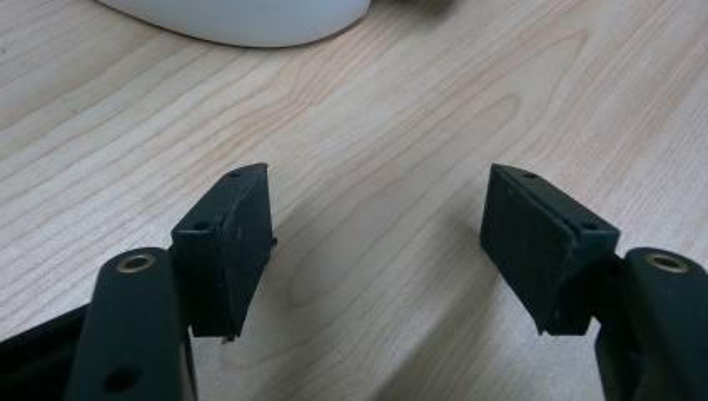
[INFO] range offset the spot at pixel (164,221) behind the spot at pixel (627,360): 1.8 inches
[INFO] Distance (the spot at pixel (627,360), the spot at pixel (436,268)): 1.9 inches
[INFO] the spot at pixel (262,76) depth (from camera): 5.2 inches
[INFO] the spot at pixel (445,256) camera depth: 4.1 inches
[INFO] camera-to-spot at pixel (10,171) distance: 4.5 inches
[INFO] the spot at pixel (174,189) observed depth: 4.4 inches
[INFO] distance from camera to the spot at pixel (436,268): 4.1 inches
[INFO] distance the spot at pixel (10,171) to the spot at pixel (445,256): 5.4 inches
